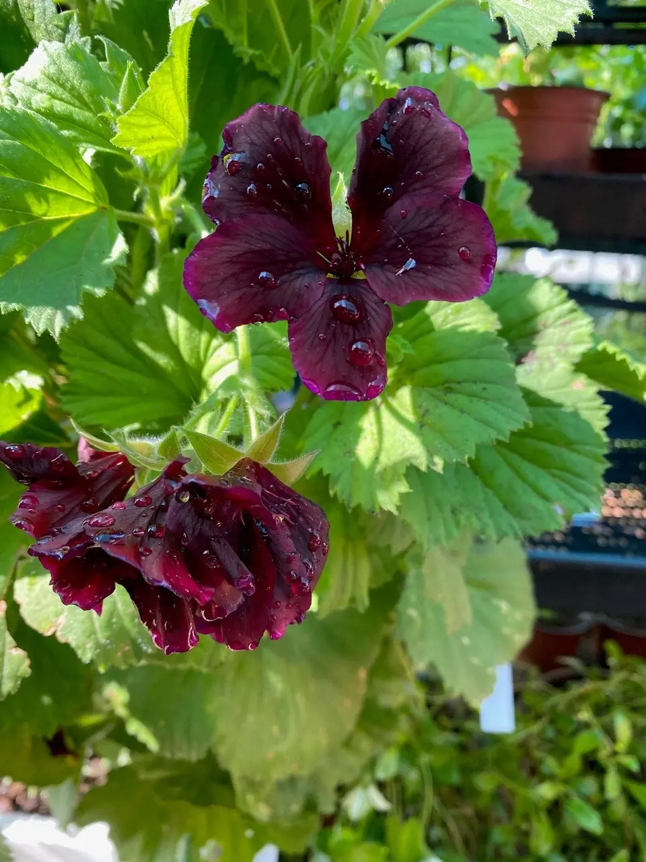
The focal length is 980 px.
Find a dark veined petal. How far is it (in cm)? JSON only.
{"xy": [271, 173], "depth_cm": 15.3}
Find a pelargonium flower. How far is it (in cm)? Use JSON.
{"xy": [184, 550], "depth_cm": 14.1}
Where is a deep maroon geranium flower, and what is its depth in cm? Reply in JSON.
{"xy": [321, 263], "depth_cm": 16.1}
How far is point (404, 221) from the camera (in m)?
0.154
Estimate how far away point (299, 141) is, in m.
0.153
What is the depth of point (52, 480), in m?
0.157
